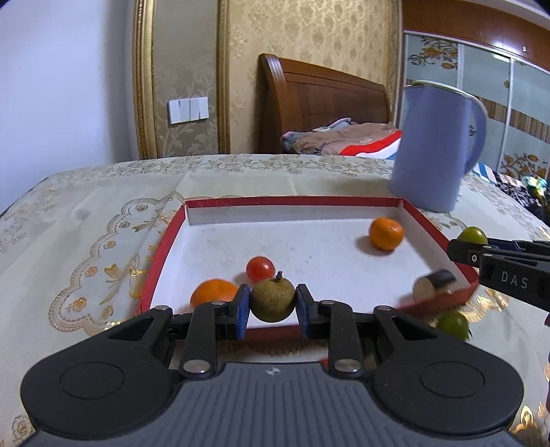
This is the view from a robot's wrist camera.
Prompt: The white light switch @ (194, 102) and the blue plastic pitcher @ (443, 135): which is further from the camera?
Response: The white light switch lies farther out.

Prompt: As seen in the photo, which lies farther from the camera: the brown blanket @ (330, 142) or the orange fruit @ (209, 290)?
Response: The brown blanket is the more distant one.

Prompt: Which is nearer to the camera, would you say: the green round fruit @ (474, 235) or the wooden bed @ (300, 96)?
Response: The green round fruit is nearer.

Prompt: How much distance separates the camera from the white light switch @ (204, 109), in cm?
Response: Maybe 91 centimeters.

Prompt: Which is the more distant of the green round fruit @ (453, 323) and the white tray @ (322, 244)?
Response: The white tray is farther.

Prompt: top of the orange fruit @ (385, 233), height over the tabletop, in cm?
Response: Its top is 4 centimeters up.

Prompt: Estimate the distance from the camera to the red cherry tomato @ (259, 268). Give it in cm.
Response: The depth is 24 centimeters.

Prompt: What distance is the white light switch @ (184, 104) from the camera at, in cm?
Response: Around 84 centimeters.

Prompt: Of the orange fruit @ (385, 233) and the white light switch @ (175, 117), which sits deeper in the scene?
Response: The white light switch is deeper.

